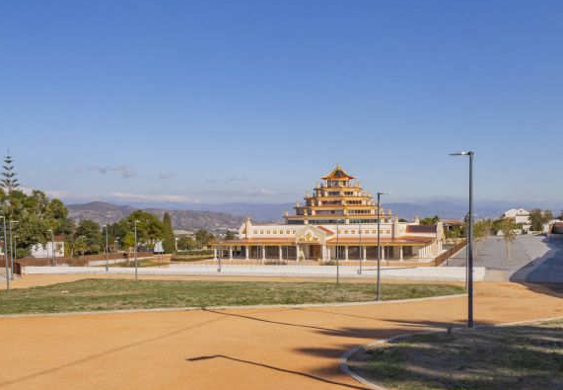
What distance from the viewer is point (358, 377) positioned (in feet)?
47.7

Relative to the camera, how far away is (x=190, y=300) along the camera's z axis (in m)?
32.3

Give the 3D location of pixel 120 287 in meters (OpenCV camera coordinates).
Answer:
(-12.60, 7.28, 43.29)

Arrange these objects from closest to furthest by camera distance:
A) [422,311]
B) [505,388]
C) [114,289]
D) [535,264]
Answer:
[505,388], [422,311], [114,289], [535,264]

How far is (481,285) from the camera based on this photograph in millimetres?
39108

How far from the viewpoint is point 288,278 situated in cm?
5002

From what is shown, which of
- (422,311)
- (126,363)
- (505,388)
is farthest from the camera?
(422,311)

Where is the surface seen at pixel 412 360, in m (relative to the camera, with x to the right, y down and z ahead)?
(3.88, 4.91, 16.15)

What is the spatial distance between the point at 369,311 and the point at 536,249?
5930 centimetres

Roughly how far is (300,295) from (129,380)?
19905mm

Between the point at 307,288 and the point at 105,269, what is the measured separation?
105ft

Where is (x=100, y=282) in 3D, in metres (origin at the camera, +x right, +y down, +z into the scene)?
(-15.93, 7.72, 48.52)

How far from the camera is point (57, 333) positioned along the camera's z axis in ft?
75.3

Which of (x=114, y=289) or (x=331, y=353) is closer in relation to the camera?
(x=331, y=353)

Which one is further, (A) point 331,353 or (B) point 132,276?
(B) point 132,276

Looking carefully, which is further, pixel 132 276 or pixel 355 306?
pixel 132 276

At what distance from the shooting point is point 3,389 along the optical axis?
14697mm

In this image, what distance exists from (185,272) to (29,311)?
2774 cm

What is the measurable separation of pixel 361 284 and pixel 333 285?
7.67 ft

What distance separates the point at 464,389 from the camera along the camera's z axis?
13194 mm

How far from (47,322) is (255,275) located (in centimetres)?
2852

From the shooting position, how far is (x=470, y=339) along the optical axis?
18.9 metres

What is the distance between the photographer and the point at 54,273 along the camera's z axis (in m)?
61.0
